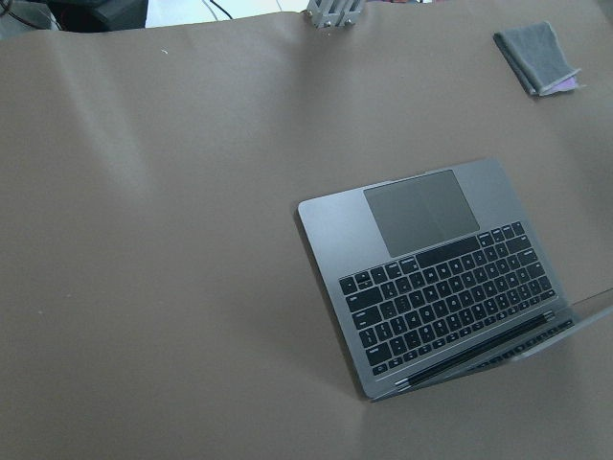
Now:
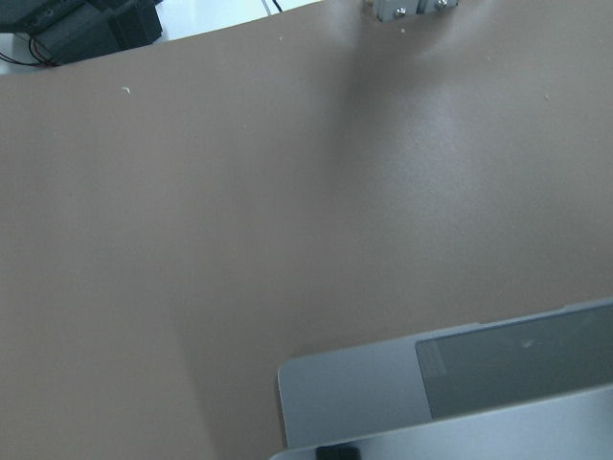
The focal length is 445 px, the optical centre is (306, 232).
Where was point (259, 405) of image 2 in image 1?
[288, 227]
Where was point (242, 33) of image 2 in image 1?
[235, 23]
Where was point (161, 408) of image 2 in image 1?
[232, 233]
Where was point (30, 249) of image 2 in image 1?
[120, 145]
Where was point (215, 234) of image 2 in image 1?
[243, 138]
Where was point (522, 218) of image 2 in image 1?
[400, 134]
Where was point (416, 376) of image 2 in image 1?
[366, 205]
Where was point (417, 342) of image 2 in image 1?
[363, 190]
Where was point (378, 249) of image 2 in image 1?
[335, 148]
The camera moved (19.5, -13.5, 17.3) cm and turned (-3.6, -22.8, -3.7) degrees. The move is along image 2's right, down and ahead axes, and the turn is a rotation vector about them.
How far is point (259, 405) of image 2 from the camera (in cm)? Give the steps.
Same point in image 1: (288, 227)
Lens distortion: small
Corrected for the turn = (288, 227) rotated by (3.6, 22.8, 3.7) degrees = (474, 202)
Shift in x = 474 − 259 = 215 px
Pixels from centre = 474 − 306 = 168 px
Depth = (focal length × move right − pixels from centre × move ahead) / shift = (445 × 19.5 − 168 × 17.3) / 215 = (8677.5 − 2906.4) / 215 = 5771.1 / 215 = 26.8 cm
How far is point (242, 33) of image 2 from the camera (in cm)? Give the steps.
Same point in image 1: (235, 23)
Lens distortion: small
Corrected for the turn = (235, 23) rotated by (3.6, 22.8, 3.7) degrees = (431, -16)
Shift in x = 431 − 242 = 189 px
Pixels from centre = 431 − 306 = 125 px
Depth = (focal length × move right − pixels from centre × move ahead) / shift = (445 × 19.5 − 125 × 17.3) / 189 = (8677.5 − 2162.5) / 189 = 6515 / 189 = 34.5 cm
